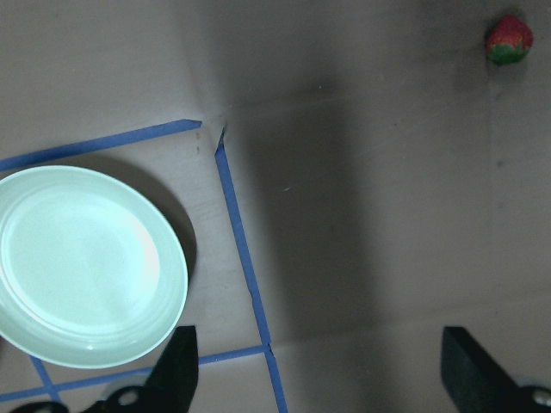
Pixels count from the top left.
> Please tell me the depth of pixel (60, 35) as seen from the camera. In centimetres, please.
31.3
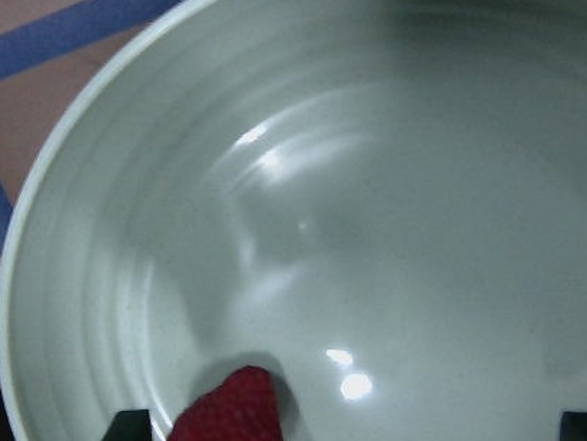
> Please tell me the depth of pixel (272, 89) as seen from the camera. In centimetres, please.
15.6
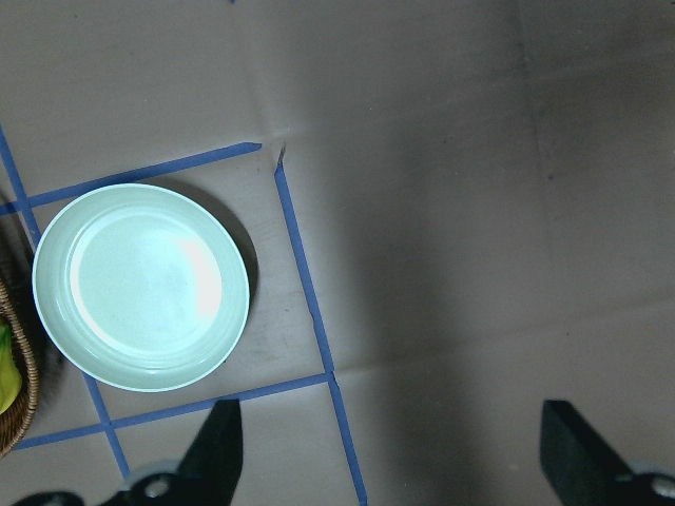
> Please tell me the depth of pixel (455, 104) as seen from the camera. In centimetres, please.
44.2
